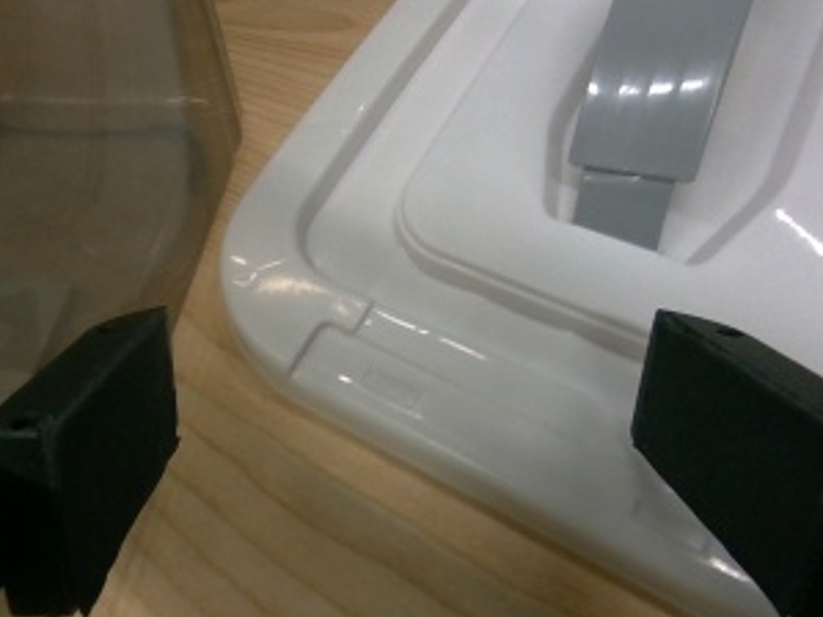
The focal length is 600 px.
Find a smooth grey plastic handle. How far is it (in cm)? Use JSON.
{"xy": [672, 28], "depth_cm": 11.8}
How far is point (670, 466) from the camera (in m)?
0.08
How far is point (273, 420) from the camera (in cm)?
12.9
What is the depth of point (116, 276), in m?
0.15
